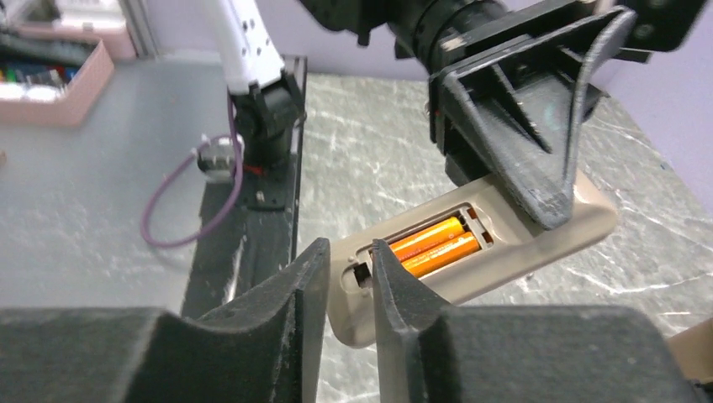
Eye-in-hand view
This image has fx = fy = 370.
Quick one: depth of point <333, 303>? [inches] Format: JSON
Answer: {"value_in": 6.1}
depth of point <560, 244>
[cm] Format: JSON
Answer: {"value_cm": 15.1}
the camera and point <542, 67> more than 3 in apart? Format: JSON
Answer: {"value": true}
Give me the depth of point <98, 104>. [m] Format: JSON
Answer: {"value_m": 0.603}
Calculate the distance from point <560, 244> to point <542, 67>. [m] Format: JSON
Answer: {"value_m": 0.090}
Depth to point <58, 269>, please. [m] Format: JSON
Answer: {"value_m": 0.427}
